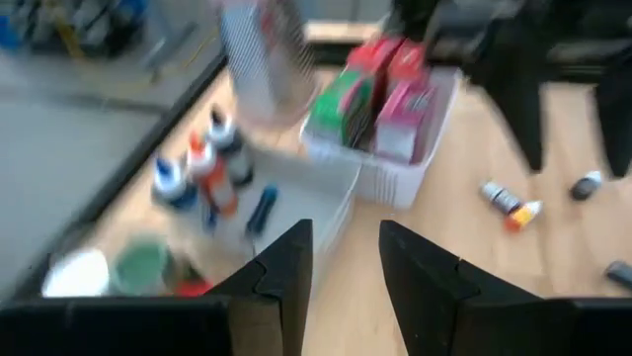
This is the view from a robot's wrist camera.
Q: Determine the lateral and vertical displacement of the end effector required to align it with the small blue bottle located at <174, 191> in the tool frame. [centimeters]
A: Left 15.7 centimeters and down 6.5 centimeters.
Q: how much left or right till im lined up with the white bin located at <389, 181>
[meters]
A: Right 0.064 meters.
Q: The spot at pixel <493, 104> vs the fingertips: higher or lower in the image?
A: Higher.
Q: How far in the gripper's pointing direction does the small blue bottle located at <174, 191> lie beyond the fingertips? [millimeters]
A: 203 millimeters.
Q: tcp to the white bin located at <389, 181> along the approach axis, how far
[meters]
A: 0.220 meters.
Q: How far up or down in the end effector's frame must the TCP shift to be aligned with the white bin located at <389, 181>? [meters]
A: Down 0.060 meters.
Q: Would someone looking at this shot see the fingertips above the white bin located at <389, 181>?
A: No.
